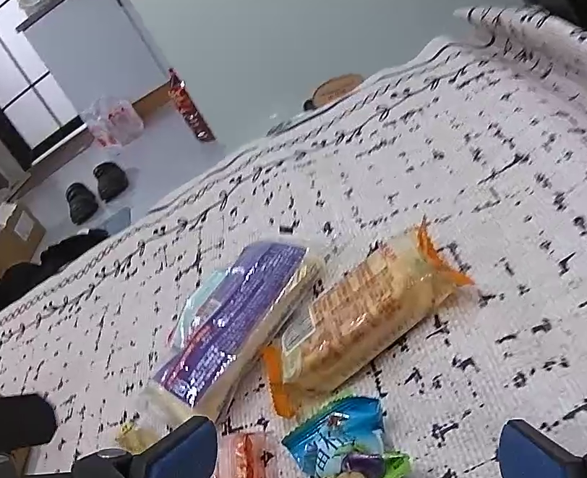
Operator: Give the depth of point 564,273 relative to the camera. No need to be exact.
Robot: 8 in
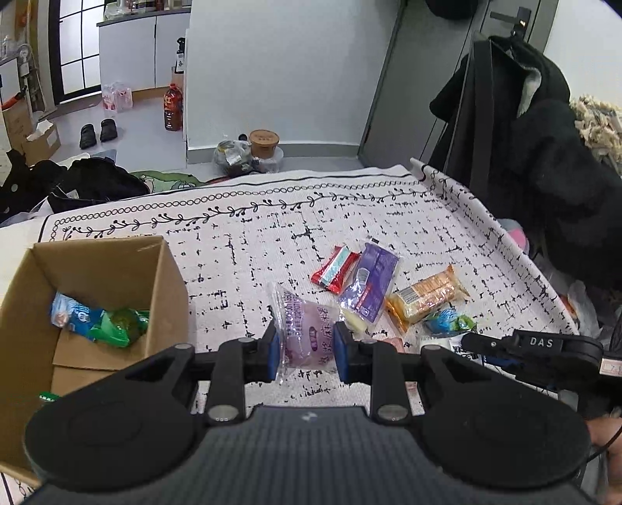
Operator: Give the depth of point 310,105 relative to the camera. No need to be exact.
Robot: 49 in
